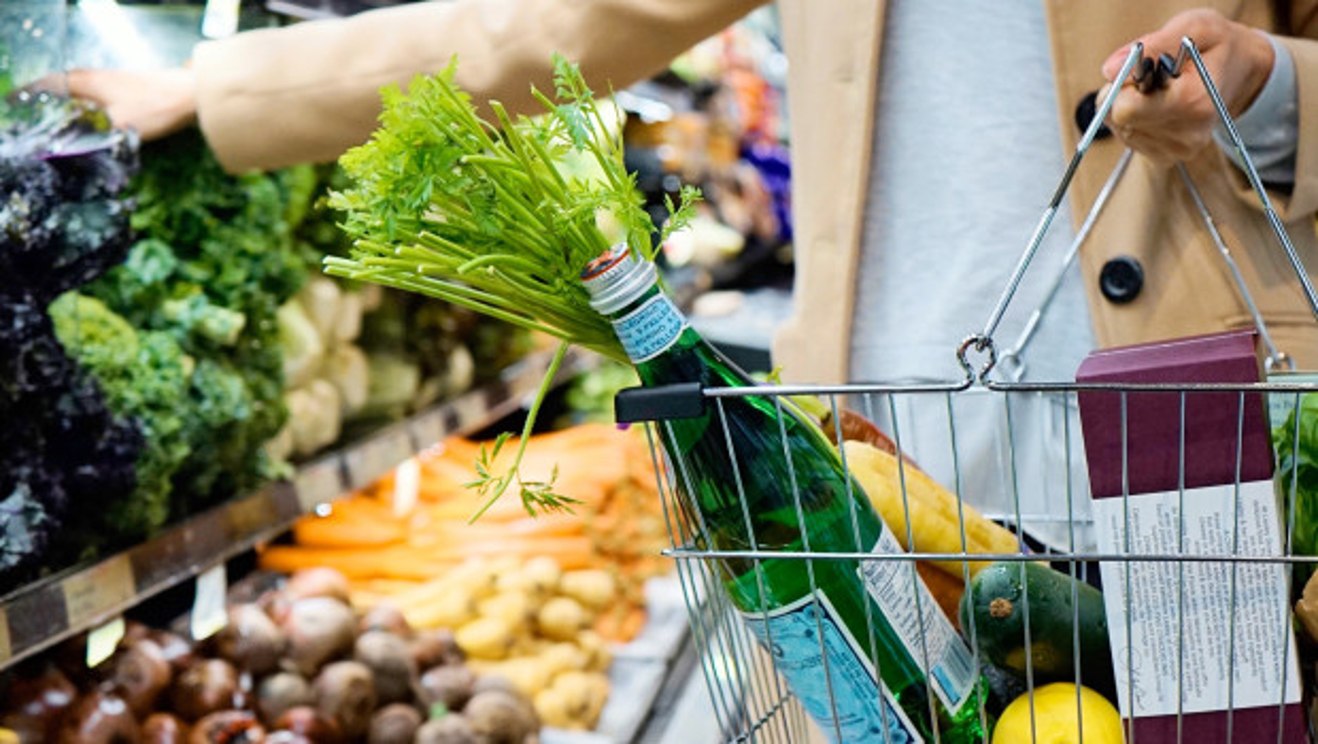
> Which object, the point at (1080, 54) or the white bottle label at (919, 623), has more distance to the camera?
(A) the point at (1080, 54)
(B) the white bottle label at (919, 623)
A
> Please report the distance between the lens and the green vegetable in basket at (496, 213).
(A) 111.0 inches
(B) 33.2 inches
(C) 74.2 inches
(D) 49.6 inches
B
> By how much does the camera's distance to the point at (5, 196) exceed its distance to the point at (398, 203)?
(A) 9.0 inches
(B) 15.5 inches
B
> Is the point at (28, 207) nearer than 86 inches to the camera or not?
(A) Yes
(B) No
A
